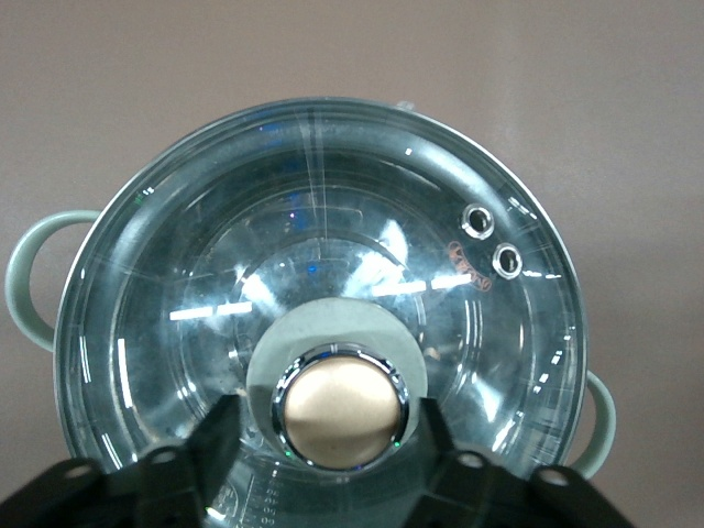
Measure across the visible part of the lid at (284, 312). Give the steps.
Physical span: about 22.2 cm
Edges: (61, 312), (582, 312)
Span in the image = 582 - 61 = 521 px
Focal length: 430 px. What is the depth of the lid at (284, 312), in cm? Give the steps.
Distance from the camera = focal length * physical span / span in the image = 430 * 22.2 / 521 = 18.3 cm
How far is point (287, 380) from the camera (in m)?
0.131
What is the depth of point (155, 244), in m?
0.185
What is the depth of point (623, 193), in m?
0.342
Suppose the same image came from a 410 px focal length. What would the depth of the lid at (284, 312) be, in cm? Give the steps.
Distance from the camera = focal length * physical span / span in the image = 410 * 22.2 / 521 = 17.5 cm
